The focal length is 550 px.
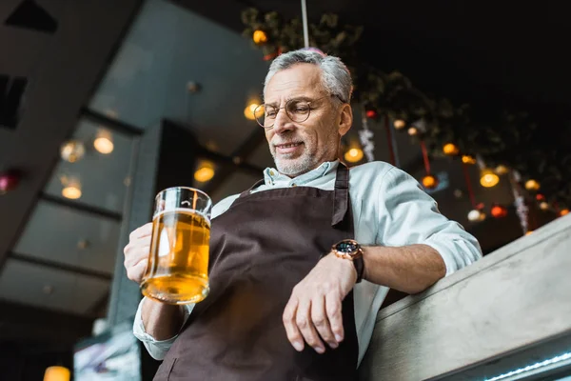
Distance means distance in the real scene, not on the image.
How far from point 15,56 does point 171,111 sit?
1.24 meters

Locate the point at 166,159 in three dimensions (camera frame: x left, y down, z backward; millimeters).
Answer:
(992, -257, -4555)

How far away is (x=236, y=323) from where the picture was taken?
1038 millimetres

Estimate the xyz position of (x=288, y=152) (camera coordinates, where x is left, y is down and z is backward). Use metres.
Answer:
(-0.01, -0.10, -1.40)

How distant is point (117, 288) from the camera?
4.16 meters

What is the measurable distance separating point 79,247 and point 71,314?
245cm

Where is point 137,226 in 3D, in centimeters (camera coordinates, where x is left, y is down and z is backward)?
(117, 28, -434)

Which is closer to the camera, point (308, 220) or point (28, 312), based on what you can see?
point (308, 220)

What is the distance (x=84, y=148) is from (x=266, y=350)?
14.2 ft

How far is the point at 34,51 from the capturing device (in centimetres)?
392

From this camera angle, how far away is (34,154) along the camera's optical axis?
15.8ft

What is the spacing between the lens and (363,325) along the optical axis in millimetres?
1096

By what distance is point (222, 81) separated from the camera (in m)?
4.29

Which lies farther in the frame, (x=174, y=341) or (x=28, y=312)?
(x=28, y=312)

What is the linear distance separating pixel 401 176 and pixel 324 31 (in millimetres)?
2350

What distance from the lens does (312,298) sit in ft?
2.90

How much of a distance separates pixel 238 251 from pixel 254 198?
0.16 m

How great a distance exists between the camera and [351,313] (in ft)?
3.47

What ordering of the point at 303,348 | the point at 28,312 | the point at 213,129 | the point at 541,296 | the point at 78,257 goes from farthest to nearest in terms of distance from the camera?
the point at 28,312, the point at 78,257, the point at 213,129, the point at 303,348, the point at 541,296

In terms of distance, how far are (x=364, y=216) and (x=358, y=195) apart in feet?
0.16

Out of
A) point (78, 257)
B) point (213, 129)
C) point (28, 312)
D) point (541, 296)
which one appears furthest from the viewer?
point (28, 312)

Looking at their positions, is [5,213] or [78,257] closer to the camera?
[5,213]

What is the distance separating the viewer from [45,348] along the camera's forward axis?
924 centimetres
